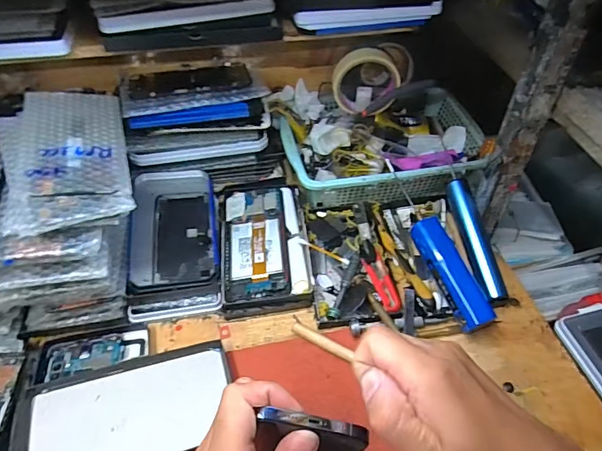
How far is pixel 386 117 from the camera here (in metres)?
0.64

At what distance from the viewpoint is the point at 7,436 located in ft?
1.34

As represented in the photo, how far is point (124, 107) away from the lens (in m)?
0.52

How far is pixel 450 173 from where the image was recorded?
55.6 cm

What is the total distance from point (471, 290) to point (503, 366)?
8.4cm

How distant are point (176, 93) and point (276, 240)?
0.21 meters

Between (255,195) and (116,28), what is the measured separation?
23.6cm

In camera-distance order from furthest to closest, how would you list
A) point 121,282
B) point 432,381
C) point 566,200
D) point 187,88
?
point 566,200 → point 187,88 → point 121,282 → point 432,381

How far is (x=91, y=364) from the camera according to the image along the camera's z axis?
0.46m

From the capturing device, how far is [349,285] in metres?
0.52

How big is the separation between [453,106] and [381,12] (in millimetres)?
200

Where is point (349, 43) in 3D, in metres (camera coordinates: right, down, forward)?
(0.067, -0.249, 0.608)

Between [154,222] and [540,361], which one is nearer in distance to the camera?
[540,361]

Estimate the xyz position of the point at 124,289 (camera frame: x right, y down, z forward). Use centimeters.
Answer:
(-18.5, 6.8, 48.5)

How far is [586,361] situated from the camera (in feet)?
1.54

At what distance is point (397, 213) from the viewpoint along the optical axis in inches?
23.65

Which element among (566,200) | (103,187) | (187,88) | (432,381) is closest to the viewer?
(432,381)

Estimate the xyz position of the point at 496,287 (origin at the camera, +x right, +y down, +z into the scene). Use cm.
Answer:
(22.2, 7.0, 49.1)

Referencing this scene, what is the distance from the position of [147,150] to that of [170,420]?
1.039 feet

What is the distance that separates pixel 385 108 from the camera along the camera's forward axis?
0.63 m

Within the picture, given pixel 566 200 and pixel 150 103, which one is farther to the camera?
pixel 566 200

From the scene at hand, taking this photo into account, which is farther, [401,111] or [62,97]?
[401,111]

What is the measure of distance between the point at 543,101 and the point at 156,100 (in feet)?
1.36
